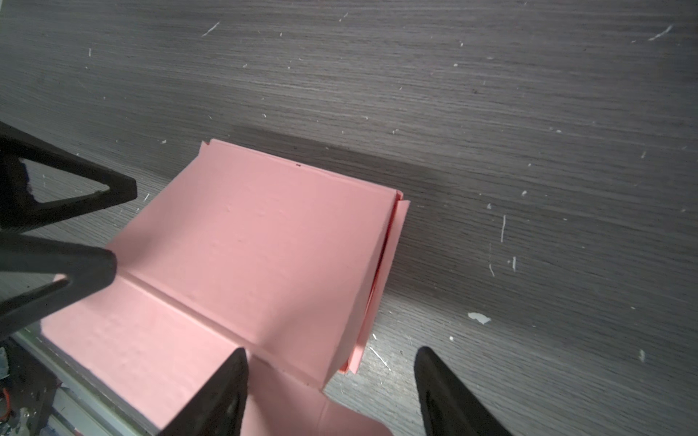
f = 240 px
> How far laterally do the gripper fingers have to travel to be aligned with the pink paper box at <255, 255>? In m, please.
0.039 meters to the left to line up with the pink paper box at <255, 255>.
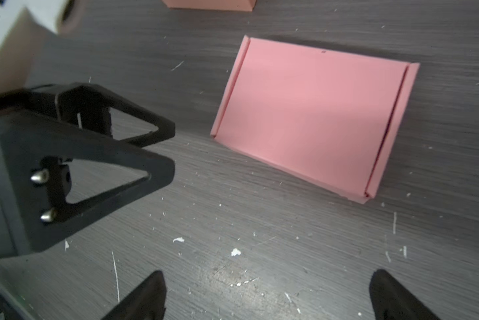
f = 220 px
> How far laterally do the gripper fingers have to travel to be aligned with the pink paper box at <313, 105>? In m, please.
0.039 meters to the right to line up with the pink paper box at <313, 105>.
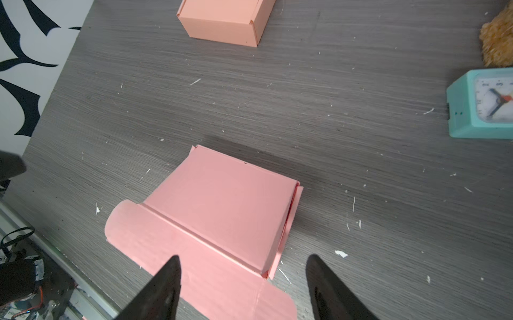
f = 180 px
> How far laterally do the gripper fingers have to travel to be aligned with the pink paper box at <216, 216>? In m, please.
0.027 meters to the left to line up with the pink paper box at <216, 216>.
